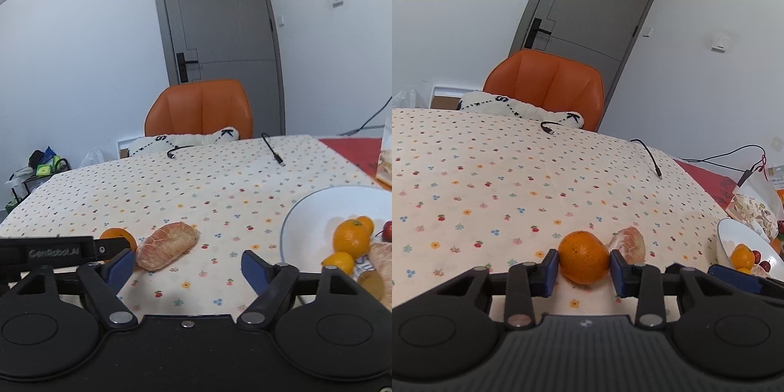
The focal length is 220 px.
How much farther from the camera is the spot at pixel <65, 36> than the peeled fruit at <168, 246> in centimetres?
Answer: 101.4 cm
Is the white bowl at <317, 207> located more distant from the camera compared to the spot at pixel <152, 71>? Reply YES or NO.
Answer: NO
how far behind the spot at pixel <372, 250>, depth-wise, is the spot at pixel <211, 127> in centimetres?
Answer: 76.2 cm
